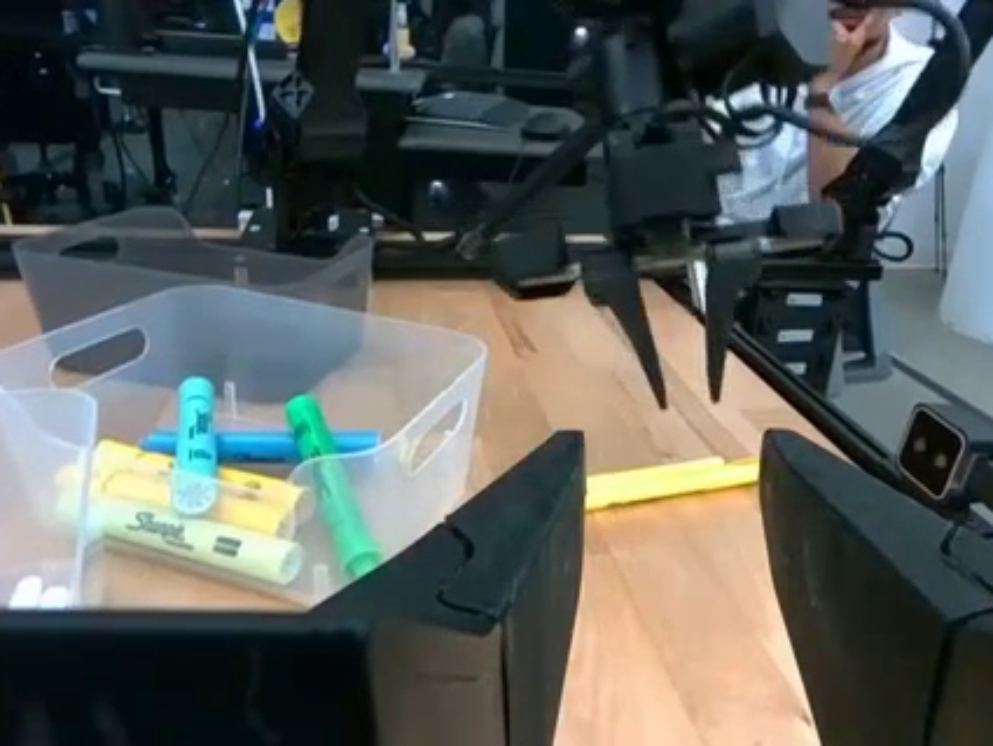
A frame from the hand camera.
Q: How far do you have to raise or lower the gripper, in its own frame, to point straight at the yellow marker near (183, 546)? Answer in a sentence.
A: The up/down offset of the yellow marker near (183, 546) from the tool axis, in the gripper frame, is 15.3cm down.
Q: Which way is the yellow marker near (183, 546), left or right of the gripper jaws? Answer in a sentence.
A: Aligning the TCP with the yellow marker near (183, 546) requires a shift to the left.
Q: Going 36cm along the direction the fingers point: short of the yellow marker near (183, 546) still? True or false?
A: False.
